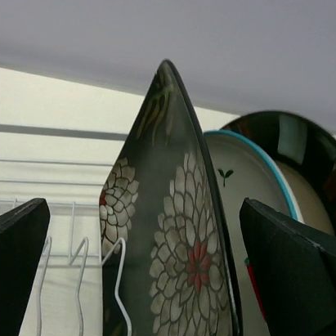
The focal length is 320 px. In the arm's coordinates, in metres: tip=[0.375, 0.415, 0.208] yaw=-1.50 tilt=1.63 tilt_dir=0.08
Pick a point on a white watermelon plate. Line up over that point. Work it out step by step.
White watermelon plate: at (247, 183)
Where the gripper would land: (112, 318)
Error right in the picture ≈ 0.068 m
Error up in the picture ≈ 0.039 m
Picture right, in the arm's axes = (cos(yaw), sin(yaw)) = (cos(-1.50), sin(-1.50)) = (0.071, -0.997)
Picture up, in the arm's axes = (-sin(yaw), cos(yaw)) = (0.997, 0.071)
Move = error right × picture right + error up × picture up = 0.068 × (0.071, -0.997) + 0.039 × (0.997, 0.071) = (0.044, -0.065) m
Target = tip + move = (0.375, 0.415) + (0.044, -0.065) = (0.419, 0.350) m
Length of the move = √(0.044² + (-0.065)²) = 0.078 m
Lined up already (within 0.02 m)? 0.078 ≥ 0.02, so no
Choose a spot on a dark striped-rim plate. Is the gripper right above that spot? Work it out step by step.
Dark striped-rim plate: at (320, 167)
Where the gripper would land: (112, 318)
Error right in the picture ≈ 0.103 m
Error up in the picture ≈ 0.038 m
Picture right, in the arm's axes = (cos(yaw), sin(yaw)) = (cos(-1.50), sin(-1.50)) = (0.071, -0.997)
Picture up, in the arm's axes = (-sin(yaw), cos(yaw)) = (0.997, 0.071)
Move = error right × picture right + error up × picture up = 0.103 × (0.071, -0.997) + 0.038 × (0.997, 0.071) = (0.045, -0.100) m
Target = tip + move = (0.375, 0.415) + (0.045, -0.100) = (0.420, 0.315) m
Length of the move = √(0.045² + (-0.100)²) = 0.110 m
Lined up (within 0.02 m)? 0.110 ≥ 0.02, so no
